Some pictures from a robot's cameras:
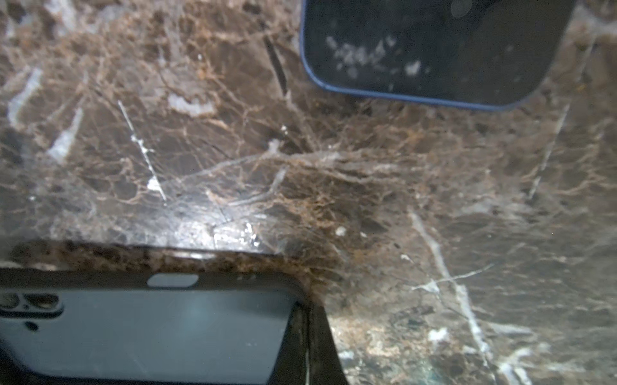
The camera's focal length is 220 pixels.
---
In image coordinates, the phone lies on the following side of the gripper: right.
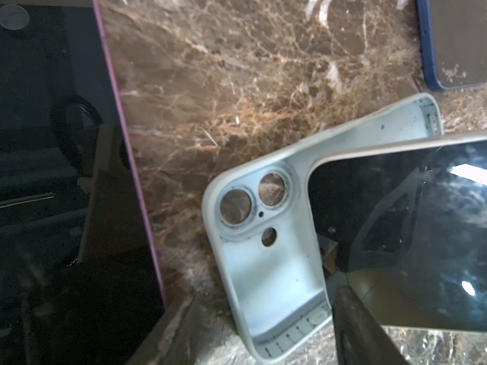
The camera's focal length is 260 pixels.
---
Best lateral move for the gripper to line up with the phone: right.
